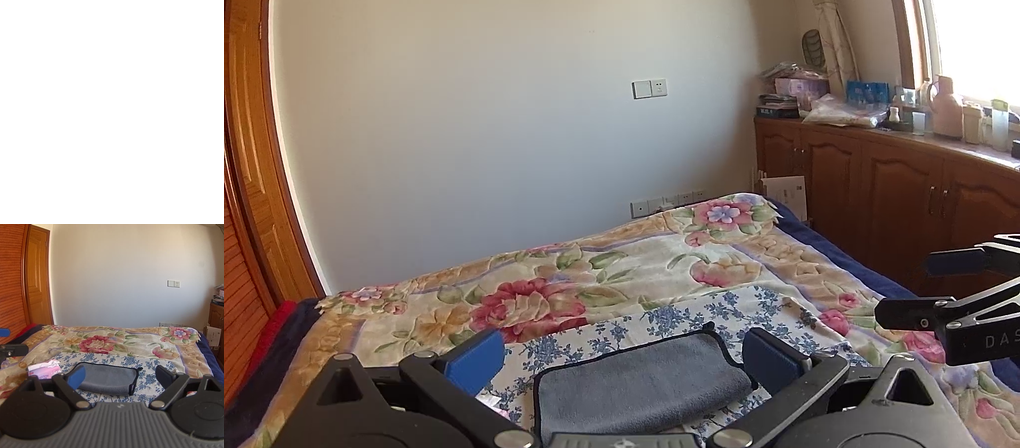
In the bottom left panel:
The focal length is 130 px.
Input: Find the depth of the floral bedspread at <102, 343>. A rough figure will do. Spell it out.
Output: three feet
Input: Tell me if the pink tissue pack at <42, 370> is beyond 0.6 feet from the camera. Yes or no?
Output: yes
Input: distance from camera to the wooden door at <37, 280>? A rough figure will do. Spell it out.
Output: five feet
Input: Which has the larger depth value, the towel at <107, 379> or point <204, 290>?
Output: point <204, 290>
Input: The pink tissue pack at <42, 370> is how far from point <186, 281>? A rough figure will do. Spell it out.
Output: six feet
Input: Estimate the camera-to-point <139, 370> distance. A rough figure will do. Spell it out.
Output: two feet
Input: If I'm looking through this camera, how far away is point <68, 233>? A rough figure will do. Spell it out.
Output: five feet
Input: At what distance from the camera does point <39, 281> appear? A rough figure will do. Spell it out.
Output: five feet
